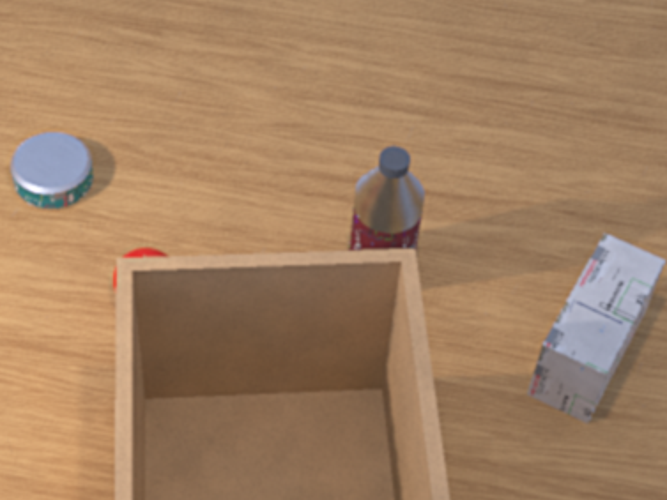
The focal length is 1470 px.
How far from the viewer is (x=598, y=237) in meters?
1.594

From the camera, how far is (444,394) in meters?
1.466

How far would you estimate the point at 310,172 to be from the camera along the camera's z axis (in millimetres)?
1626

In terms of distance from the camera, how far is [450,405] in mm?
1459

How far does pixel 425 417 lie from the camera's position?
3.924ft

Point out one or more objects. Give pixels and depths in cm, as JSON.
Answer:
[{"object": "can", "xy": [52, 170], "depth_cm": 156.3}, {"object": "box", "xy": [595, 327], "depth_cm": 141.0}, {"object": "bottle", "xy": [388, 205], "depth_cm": 142.4}]

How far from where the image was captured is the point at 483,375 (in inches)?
58.34

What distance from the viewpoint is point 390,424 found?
4.611 ft
